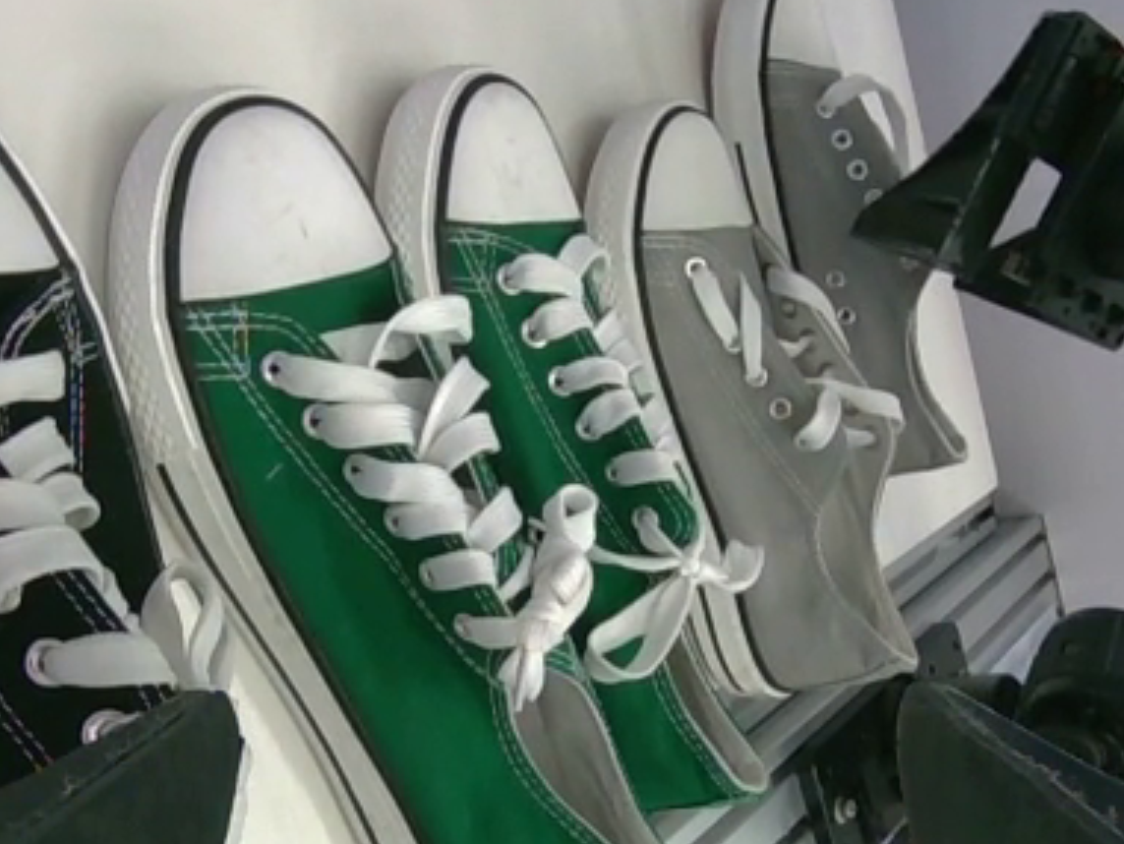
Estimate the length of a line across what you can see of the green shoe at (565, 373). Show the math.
Physical span ~ 25.4 cm
Edge pixels: (433, 74), (751, 795)
Span in the image = sqrt((751 - 433)**2 + (795 - 74)**2) = 788 px
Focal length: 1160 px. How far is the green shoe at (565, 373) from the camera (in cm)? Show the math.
Distance = focal length * physical span / span in the image = 1160 * 25.4 / 788 = 37.4 cm
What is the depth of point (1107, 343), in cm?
49.4
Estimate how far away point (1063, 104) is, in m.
0.434
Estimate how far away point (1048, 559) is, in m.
0.850
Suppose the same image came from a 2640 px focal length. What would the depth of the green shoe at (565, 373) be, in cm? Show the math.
Distance = focal length * physical span / span in the image = 2640 * 25.4 / 788 = 85.1 cm
